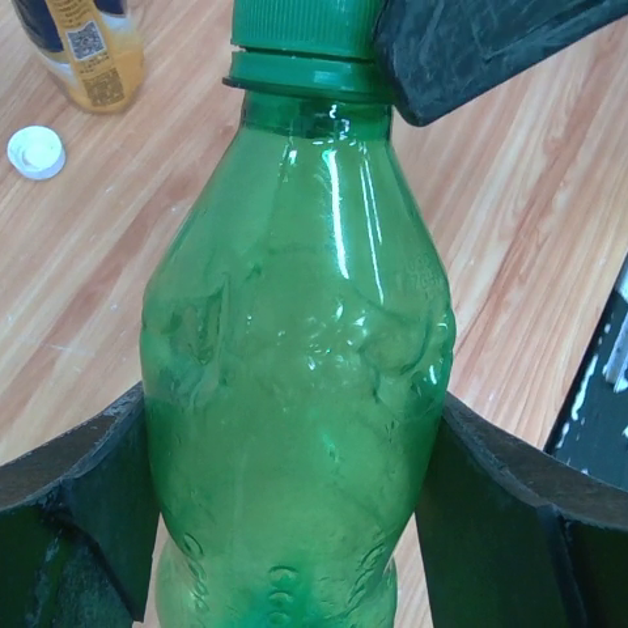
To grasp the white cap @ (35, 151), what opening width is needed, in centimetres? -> About 3.2 centimetres, judging by the image.
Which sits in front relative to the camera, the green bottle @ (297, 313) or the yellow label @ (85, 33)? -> The green bottle.
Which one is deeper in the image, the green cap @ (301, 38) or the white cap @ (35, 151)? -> Looks like the white cap.
